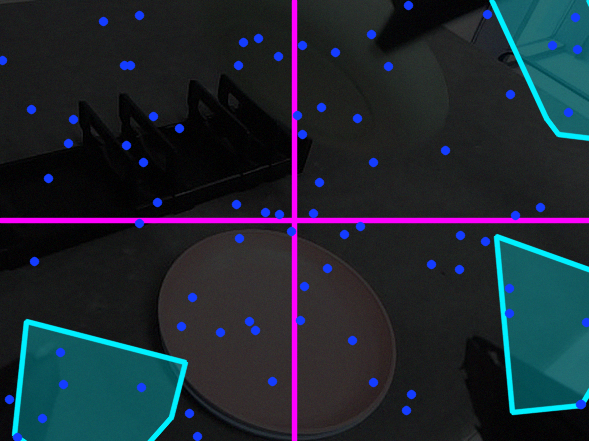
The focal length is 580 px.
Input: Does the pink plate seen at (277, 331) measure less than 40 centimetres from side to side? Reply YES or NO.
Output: YES
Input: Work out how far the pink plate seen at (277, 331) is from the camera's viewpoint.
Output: Roughly 50.0 centimetres
